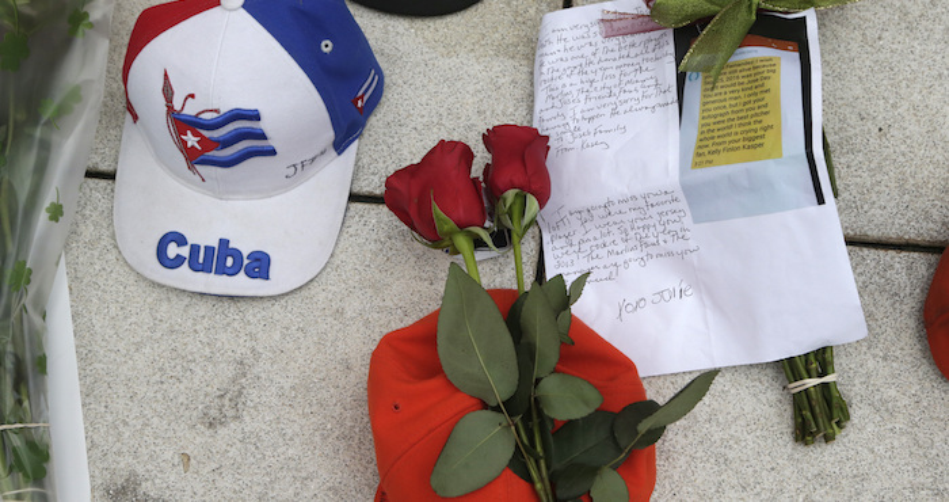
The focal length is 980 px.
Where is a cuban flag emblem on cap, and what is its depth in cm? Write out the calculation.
Location: (214, 134)
Edges: (167, 117), (275, 153)
Span in the image = sqrt((275 - 167)^2 + (153 - 117)^2) = 114 px
True span ≈ 8.2 cm
Distance = focal length * true span / span in the image = 980 * 8.2 / 114 = 70.5 cm
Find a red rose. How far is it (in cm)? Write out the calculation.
Location: (443, 187)
Edges: (389, 209), (473, 178)
Span in the image = sqrt((473 - 389)^2 + (209 - 178)^2) = 90 px
True span ≈ 6.2 cm
Distance = focal length * true span / span in the image = 980 * 6.2 / 90 = 67.5 cm
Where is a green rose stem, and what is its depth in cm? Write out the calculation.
Location: (517, 239)
Edges: (518, 194), (519, 293)
Span in the image = sqrt((519 - 518)^2 + (293 - 194)^2) = 99 px
True span ≈ 7.1 cm
Distance = focal length * true span / span in the image = 980 * 7.1 / 99 = 70.3 cm
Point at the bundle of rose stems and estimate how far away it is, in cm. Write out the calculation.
Location: (815, 396)
Edges: (808, 353), (826, 441)
Span in the image = sqrt((826 - 808)^2 + (441 - 353)^2) = 90 px
True span ≈ 6.8 cm
Distance = focal length * true span / span in the image = 980 * 6.8 / 90 = 74.0 cm
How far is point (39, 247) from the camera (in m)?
0.768
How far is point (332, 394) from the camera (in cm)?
76.7
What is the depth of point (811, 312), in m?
0.746
